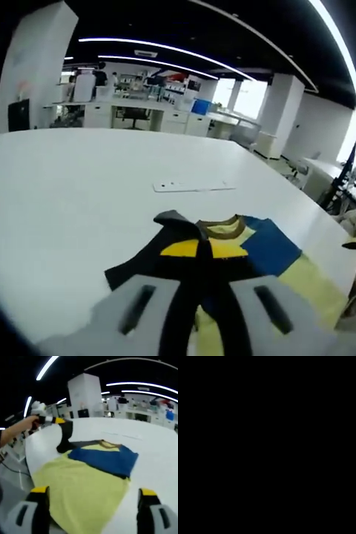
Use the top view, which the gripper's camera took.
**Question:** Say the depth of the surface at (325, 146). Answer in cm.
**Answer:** About 288.8 centimeters

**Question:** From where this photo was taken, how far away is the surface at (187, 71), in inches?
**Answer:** About 232.2 inches

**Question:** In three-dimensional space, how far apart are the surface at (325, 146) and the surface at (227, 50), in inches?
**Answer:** About 162.7 inches

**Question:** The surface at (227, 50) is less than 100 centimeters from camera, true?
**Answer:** No

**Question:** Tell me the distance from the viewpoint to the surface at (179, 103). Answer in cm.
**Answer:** About 230.9 centimeters

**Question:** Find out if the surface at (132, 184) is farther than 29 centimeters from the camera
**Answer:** Yes

